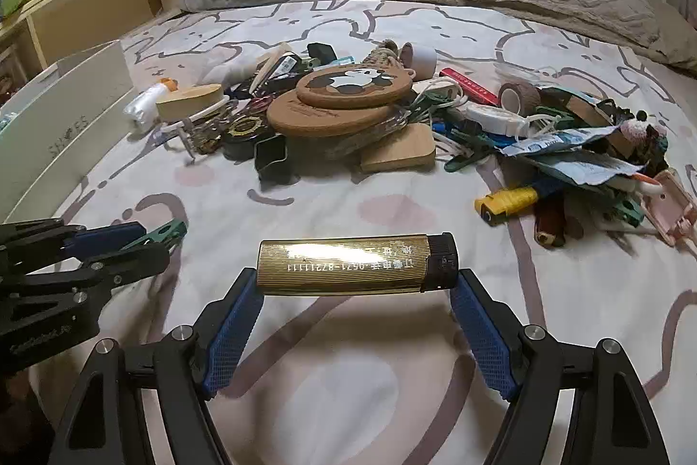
**Question:** Thinking about the wooden block at (410,147), would the gold lighter need to go farther away from the camera or closer to the camera to end up in the same spot?
**Answer:** farther

**Question:** Given a 5 centimeters finger opening, is the gold lighter too wide?
**Answer:** No.

**Question:** In this photo, which way must the wooden block at (410,147) travel vertically to reach the gold lighter: up or down?
**Answer:** down

